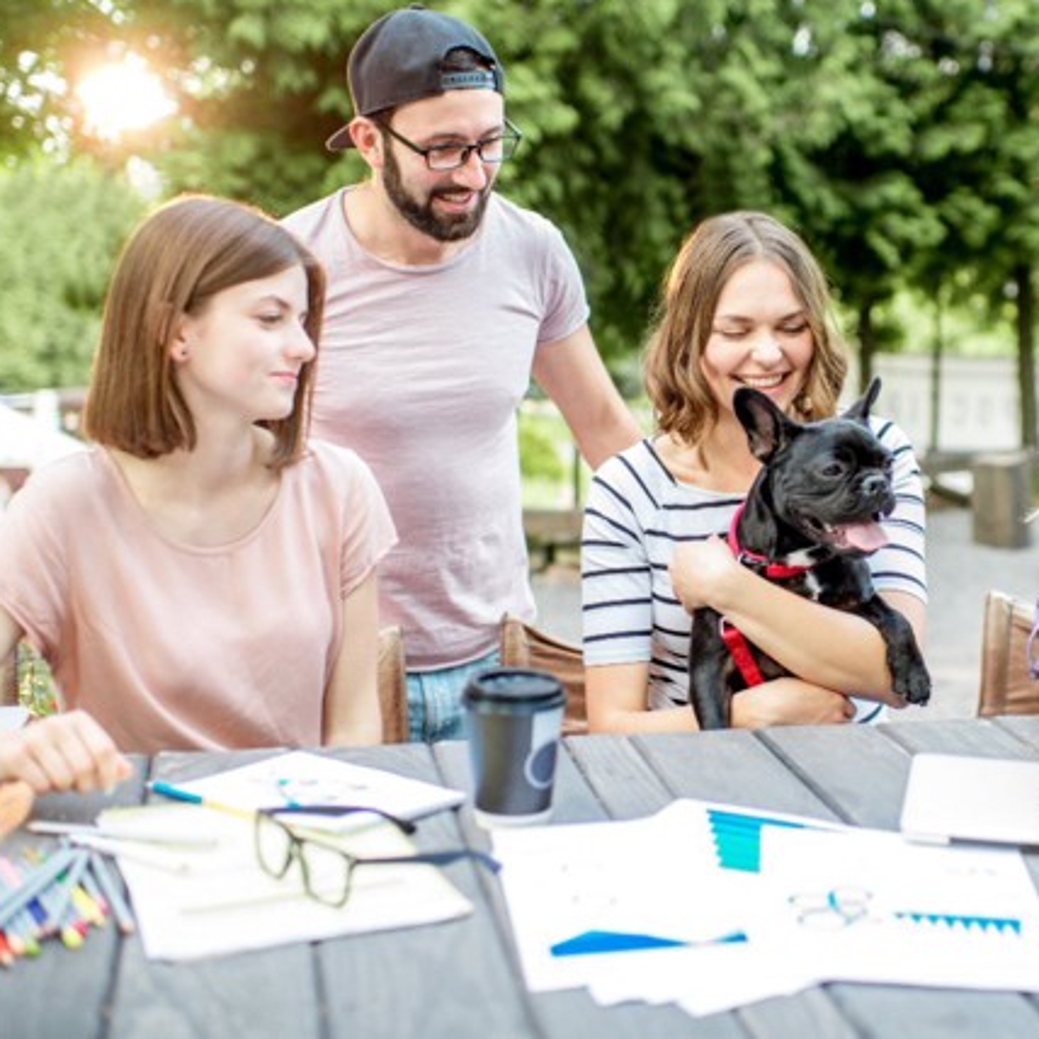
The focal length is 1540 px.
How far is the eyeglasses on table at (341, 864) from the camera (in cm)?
172.5
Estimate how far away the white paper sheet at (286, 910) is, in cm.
162.3
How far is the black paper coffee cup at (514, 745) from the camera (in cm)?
180.1
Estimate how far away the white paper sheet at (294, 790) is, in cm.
195.8
